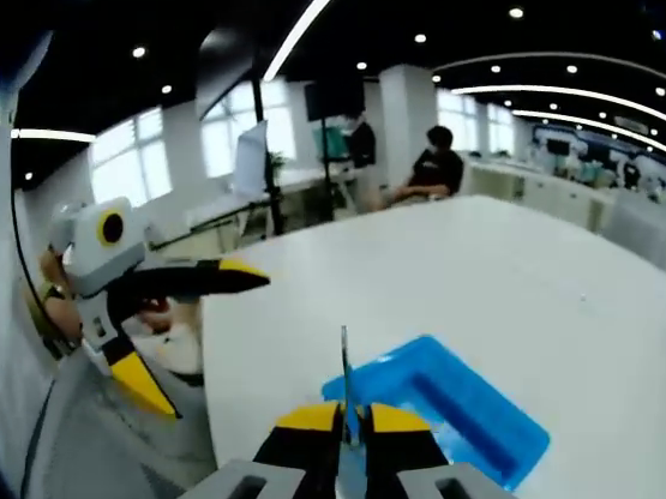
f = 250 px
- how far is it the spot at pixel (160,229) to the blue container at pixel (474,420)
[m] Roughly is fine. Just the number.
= 4.2
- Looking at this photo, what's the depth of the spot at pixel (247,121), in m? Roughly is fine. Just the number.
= 3.3
